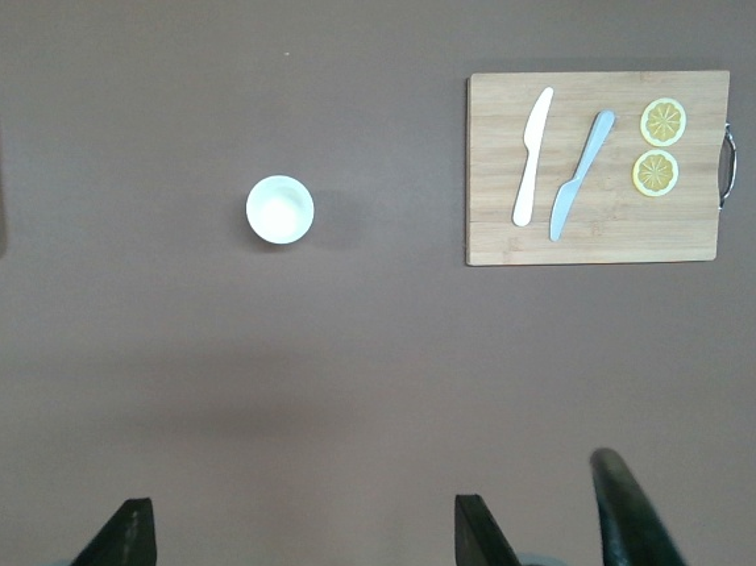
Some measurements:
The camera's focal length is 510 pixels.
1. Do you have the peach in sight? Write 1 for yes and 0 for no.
0
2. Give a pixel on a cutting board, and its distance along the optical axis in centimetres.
(x=597, y=169), 65.5 centimeters
